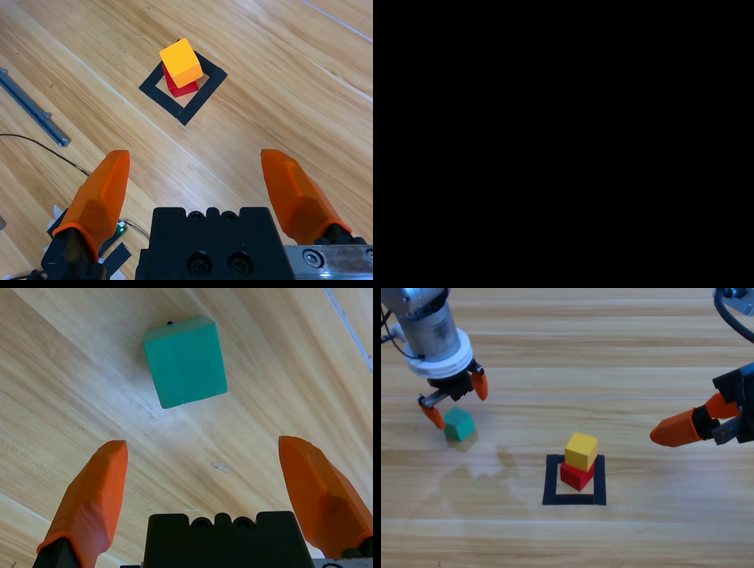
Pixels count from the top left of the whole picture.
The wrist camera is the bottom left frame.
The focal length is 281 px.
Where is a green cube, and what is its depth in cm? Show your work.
Location: (185, 361)
Edge pixels: (150, 370), (221, 351)
Size in the image = sqrt((221 - 150)^2 + (370 - 351)^2) = 73 px
True size ≈ 4.0 cm
Depth = focal length * true size / size in the image = 281 * 4.0 / 73 = 15.4 cm
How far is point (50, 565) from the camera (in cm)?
7.4
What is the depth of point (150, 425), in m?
0.21
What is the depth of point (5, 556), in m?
0.26
